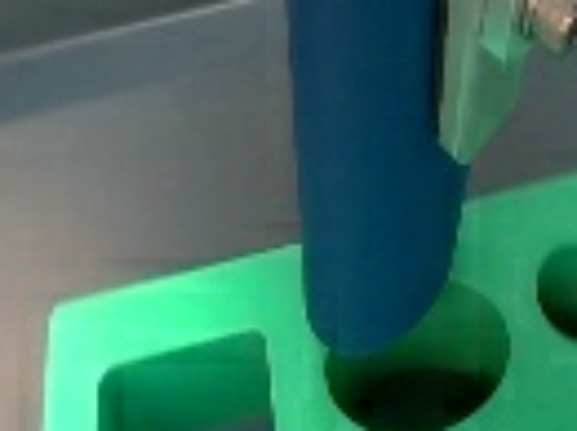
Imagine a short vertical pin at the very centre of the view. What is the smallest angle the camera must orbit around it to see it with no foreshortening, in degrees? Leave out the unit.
55

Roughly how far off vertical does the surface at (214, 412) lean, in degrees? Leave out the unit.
2

